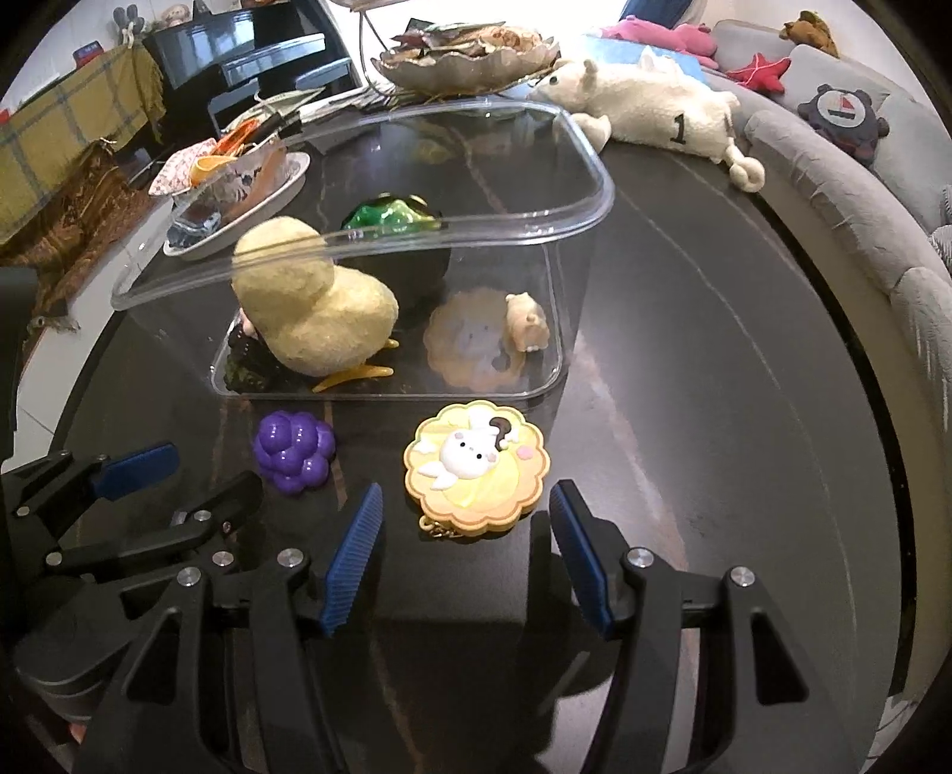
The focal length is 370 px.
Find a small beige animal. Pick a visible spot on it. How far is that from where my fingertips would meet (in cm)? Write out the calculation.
Where the fingertips would meet: at (468, 488), depth ≈ 12.9 cm
Small beige animal: at (527, 326), depth ≈ 12.8 cm
Ahead = object depth − fingertip depth = 12.8 − 12.9 = -0.1 cm
Right of the fingertips ≈ 2.1 cm
Down from the fingertips ≈ -5.8 cm
Total distance = √(ahead² + right² + down²) = √((-0.1)² + 2.1² + (-5.8)²) = 6.2 cm
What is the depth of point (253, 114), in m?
0.337
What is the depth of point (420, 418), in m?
0.169
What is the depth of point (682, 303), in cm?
18.9
